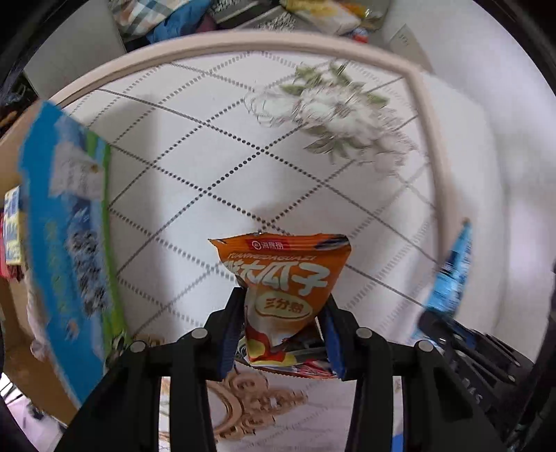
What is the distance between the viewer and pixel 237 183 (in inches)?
6.81

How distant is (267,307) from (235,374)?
14.3 cm

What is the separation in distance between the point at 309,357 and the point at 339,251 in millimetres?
56

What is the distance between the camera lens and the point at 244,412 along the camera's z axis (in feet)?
0.600

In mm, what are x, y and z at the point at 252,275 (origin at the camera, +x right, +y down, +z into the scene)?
(-12, 17, 92)

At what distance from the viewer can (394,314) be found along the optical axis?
209 millimetres

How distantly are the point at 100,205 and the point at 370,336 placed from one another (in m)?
0.210

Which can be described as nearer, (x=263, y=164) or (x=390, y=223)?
(x=263, y=164)

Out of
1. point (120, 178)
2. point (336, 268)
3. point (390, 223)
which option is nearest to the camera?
point (336, 268)

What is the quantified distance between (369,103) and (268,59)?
0.123 metres

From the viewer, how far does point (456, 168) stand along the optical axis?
22.4 centimetres

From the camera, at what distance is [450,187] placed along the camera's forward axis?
8.71 inches

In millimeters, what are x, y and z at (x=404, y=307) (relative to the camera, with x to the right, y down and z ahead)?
(147, 85, 211)

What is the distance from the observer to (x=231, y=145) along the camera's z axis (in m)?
0.171

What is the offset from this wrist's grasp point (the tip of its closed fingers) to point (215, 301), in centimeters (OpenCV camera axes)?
(-5.6, 2.2, 4.3)

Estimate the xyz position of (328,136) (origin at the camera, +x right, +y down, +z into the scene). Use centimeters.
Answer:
(4.7, -9.6, 18.6)

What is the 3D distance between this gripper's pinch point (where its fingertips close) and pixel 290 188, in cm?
9.2

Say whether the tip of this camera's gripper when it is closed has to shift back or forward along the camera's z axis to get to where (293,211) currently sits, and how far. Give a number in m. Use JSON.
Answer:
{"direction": "forward", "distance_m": 0.052}

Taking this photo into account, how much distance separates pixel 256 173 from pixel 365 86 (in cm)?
17.6

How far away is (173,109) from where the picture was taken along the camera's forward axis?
0.520 feet

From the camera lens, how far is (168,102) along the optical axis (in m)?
0.157

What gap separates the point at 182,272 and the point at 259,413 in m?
0.189

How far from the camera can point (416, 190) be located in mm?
208

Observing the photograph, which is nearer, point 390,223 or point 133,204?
point 133,204

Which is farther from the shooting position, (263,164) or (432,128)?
(432,128)

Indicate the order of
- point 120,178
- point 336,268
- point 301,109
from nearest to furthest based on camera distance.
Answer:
point 336,268
point 120,178
point 301,109

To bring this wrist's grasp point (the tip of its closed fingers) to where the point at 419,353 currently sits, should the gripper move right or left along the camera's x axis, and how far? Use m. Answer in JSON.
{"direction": "right", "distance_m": 0.053}
